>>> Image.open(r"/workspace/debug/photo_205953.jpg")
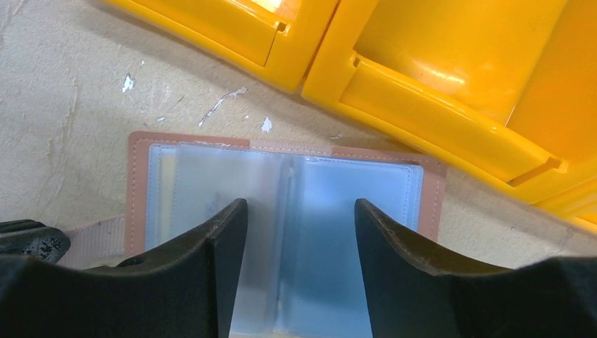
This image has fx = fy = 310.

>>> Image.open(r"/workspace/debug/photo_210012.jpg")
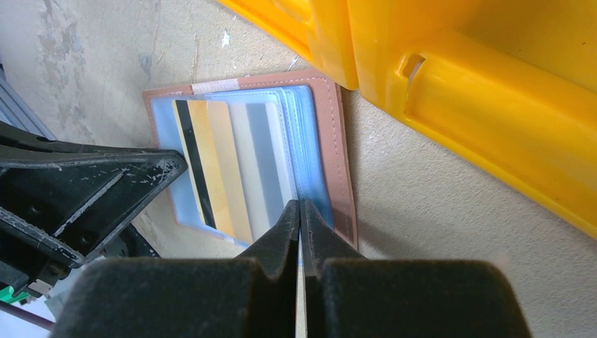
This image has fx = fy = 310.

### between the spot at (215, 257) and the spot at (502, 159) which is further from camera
spot at (215, 257)

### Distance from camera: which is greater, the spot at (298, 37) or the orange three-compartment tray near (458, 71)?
spot at (298, 37)

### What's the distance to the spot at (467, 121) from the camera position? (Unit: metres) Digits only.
0.070

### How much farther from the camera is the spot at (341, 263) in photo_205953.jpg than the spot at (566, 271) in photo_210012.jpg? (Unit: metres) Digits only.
0.064

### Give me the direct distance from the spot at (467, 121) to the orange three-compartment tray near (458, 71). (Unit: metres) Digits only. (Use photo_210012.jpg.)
0.013

